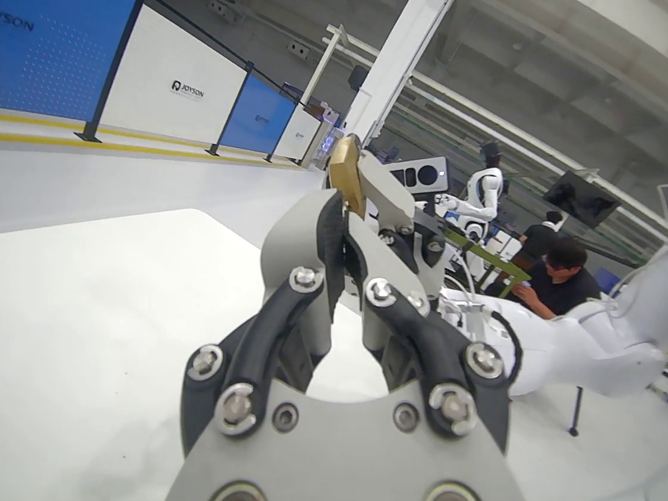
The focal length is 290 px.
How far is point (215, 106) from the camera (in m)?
3.077
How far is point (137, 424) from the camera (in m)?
0.248
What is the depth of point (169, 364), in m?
0.319
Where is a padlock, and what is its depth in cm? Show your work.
Location: (345, 180)
Edge pixels: (326, 180), (359, 176)
Size in pixels = √((359 - 326)² + (180 - 176)²) = 33 px
Actual size ≈ 1.6 cm
Depth = focal length · actual size / size in pixels = 290 · 1.6 / 33 = 14.1 cm
